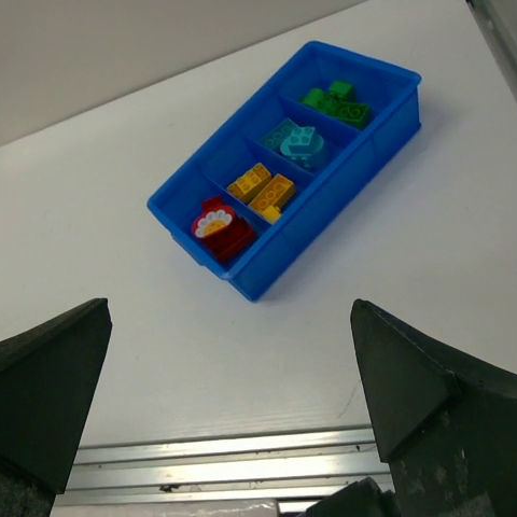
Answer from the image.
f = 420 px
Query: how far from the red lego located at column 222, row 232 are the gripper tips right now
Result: 15.9 inches
